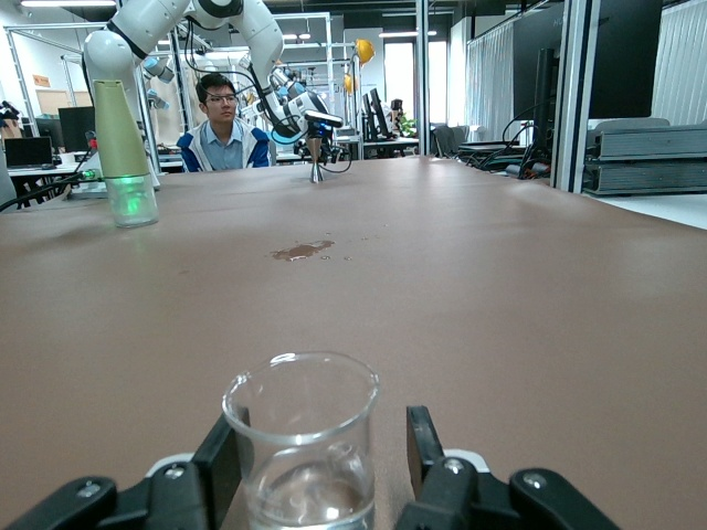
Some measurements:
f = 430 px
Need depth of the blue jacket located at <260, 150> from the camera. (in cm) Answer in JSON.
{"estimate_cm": 229.2}
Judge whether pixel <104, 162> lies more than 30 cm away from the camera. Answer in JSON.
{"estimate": true}
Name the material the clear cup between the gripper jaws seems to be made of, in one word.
Glass
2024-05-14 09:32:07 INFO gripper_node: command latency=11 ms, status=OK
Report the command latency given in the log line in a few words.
11 ms
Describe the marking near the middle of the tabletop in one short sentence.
There is a wet, shiny patch with a few small droplets beside it.
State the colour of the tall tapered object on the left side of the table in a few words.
Light yellowish green
